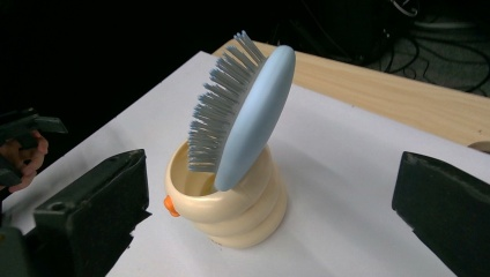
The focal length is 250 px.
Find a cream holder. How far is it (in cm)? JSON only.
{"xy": [237, 215], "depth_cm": 20.9}
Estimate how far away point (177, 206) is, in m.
0.208
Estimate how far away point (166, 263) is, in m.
0.282
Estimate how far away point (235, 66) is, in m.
0.125
